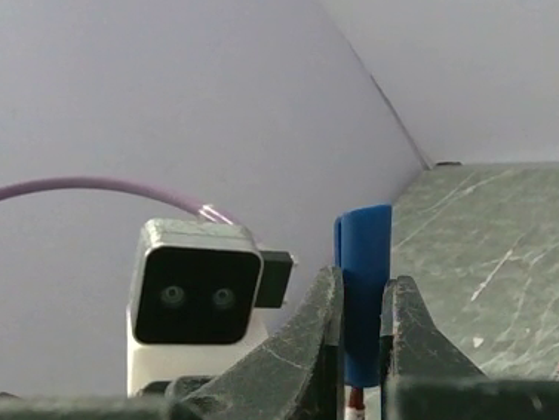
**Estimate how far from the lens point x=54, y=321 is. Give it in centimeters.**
77.0 cm

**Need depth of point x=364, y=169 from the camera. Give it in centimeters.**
96.3 cm

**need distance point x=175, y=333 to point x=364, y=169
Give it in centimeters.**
74.2 cm

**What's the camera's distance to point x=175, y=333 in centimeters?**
24.7 cm

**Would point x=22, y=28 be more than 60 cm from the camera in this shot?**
yes

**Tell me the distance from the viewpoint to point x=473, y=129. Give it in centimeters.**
87.5 cm

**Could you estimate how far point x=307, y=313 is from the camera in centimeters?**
11.9 cm

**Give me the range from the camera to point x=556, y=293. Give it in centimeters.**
59.2 cm

